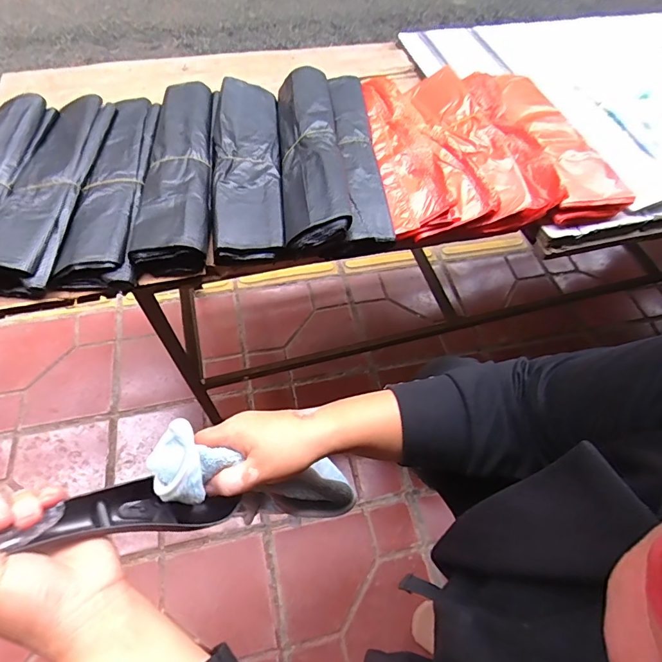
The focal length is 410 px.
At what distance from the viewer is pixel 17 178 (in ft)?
1.770

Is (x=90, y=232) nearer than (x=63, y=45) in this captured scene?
Yes

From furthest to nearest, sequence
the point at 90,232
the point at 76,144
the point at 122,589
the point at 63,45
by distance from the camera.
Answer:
1. the point at 63,45
2. the point at 76,144
3. the point at 90,232
4. the point at 122,589

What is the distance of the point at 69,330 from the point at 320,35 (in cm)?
197.2

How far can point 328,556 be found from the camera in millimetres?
828

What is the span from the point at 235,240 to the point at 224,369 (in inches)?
24.02

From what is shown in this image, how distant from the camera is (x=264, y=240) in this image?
493mm

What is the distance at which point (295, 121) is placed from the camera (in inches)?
22.78

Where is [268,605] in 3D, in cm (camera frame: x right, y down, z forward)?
(-11.9, 51.9, 78.4)

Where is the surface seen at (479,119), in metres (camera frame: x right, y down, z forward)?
(0.232, -0.330, 0.646)

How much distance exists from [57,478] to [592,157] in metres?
1.160

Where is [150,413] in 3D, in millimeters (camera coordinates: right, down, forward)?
(-419, 191, 959)

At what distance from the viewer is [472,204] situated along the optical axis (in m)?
0.559

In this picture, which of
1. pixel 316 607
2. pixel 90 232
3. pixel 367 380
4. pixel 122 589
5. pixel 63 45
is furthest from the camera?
pixel 63 45

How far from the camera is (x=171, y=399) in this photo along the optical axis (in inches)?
38.81

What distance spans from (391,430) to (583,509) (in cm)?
17.2

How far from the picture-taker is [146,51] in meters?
1.909

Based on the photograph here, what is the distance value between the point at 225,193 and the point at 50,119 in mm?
315

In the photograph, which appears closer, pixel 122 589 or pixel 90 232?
pixel 122 589

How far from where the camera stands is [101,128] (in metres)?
0.592

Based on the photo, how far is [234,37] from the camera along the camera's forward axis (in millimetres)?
1973

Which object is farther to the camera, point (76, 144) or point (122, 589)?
point (76, 144)

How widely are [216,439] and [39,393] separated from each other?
836 millimetres
